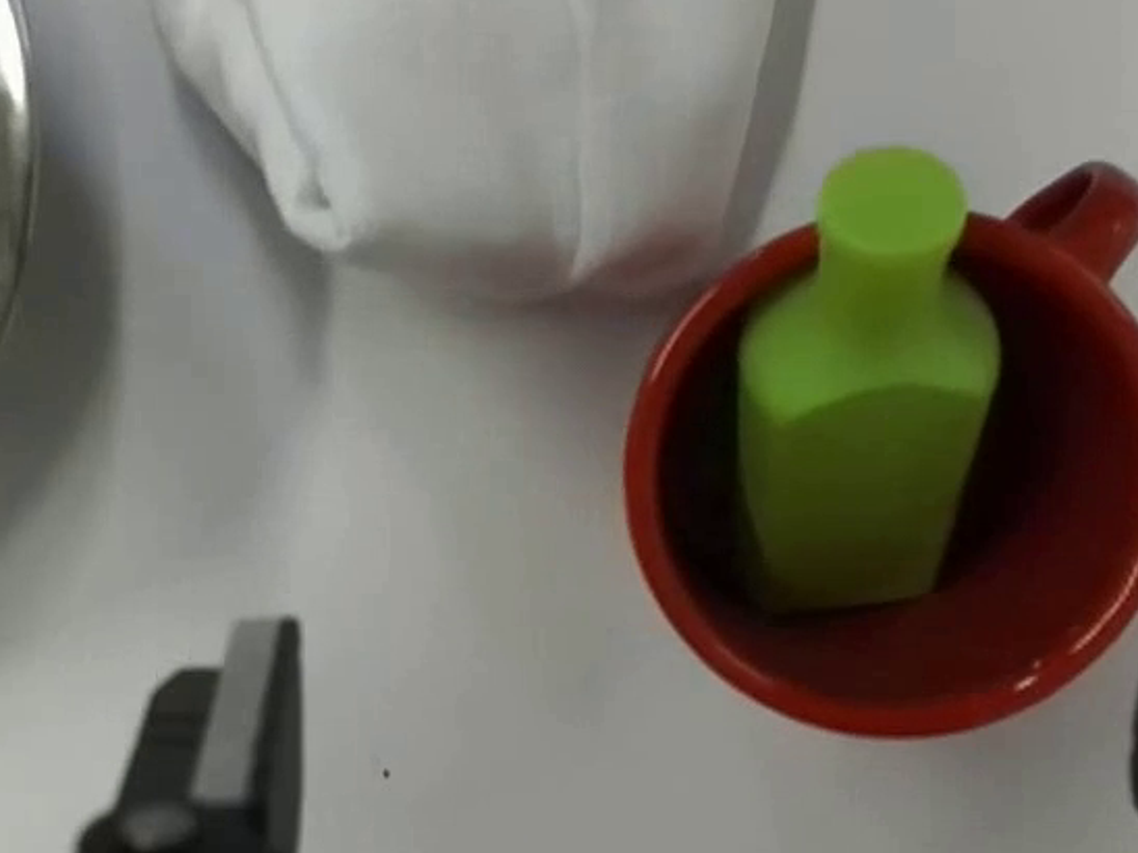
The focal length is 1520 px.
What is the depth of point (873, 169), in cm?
22.8
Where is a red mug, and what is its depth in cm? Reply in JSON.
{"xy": [1058, 582], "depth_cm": 27.3}
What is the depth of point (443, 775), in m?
0.358
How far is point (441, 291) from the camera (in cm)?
34.0
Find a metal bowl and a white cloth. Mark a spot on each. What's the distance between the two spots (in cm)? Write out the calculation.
Metal bowl: at (9, 208), depth ≈ 28.3 cm
White cloth: at (486, 98), depth ≈ 28.2 cm
Difference across the image ≈ 9.1 cm
Depth difference = 28.3 - 28.2 = 0.1 cm
Total distance = √(difference across the image² + depth difference²) = √(9.1² + 0.1²) = 9.1 cm
